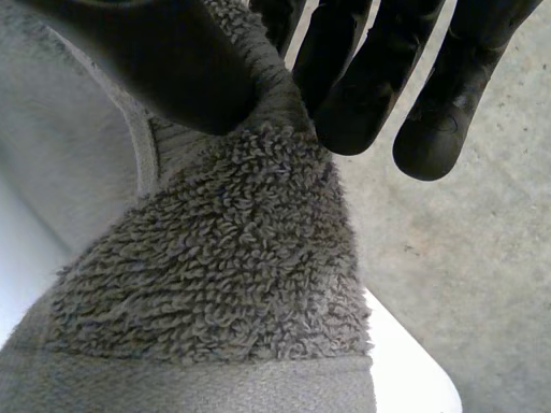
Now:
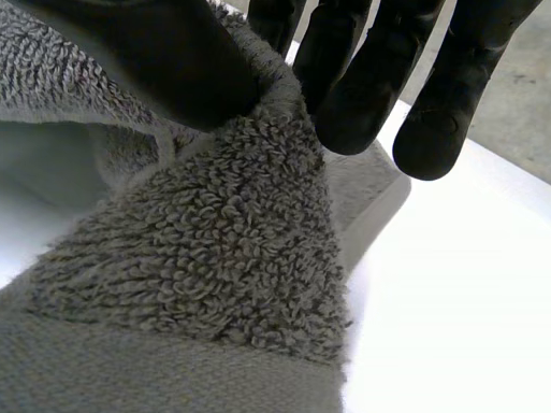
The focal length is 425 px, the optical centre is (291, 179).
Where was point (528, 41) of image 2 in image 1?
[420, 223]
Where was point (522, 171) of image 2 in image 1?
[394, 322]
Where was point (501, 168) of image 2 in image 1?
[375, 317]
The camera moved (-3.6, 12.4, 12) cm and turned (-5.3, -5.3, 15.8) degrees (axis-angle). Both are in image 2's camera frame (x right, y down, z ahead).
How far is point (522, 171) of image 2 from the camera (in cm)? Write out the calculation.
Same point in image 1: (394, 322)
Lens distortion: small
Without the rotation = (394, 322) rotated by (5.3, 5.3, -15.8) degrees = (464, 245)
Parallax in y = 245 − 171 = 74 px
Pixels from centre = 245 − 179 = 66 px
Depth = (focal length × move down − pixels from centre × move ahead) / parallax = (425 × 12.4 − 66 × 12) / 74 = (5270 − 792) / 74 = 4478 / 74 = 60.5 cm
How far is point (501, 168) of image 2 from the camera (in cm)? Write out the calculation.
Same point in image 1: (375, 317)
Lens distortion: small
Without the rotation = (375, 317) rotated by (5.3, 5.3, -15.8) degrees = (443, 245)
Parallax in y = 245 − 168 = 77 px
Pixels from centre = 245 − 179 = 66 px
Depth = (focal length × move down − pixels from centre × move ahead) / parallax = (425 × 12.4 − 66 × 12) / 77 = (5270 − 792) / 77 = 4478 / 77 = 58.2 cm
